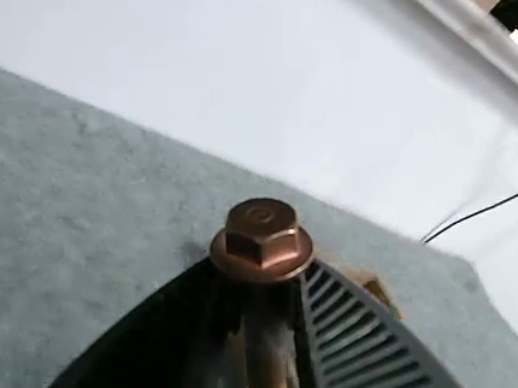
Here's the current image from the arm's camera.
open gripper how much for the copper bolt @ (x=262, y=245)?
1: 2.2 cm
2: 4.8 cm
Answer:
1
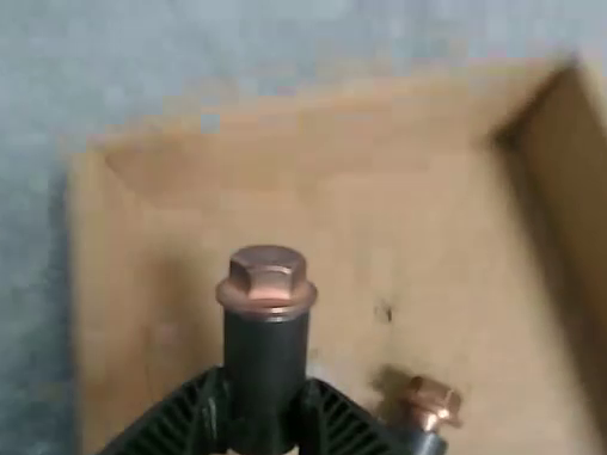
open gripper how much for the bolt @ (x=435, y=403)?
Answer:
1.6 cm
